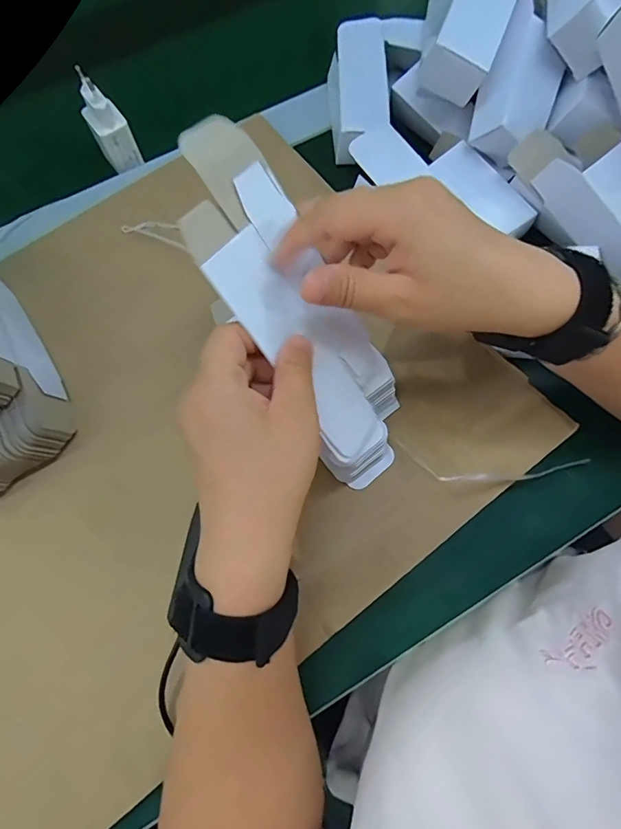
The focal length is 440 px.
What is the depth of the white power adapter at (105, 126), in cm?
37.9
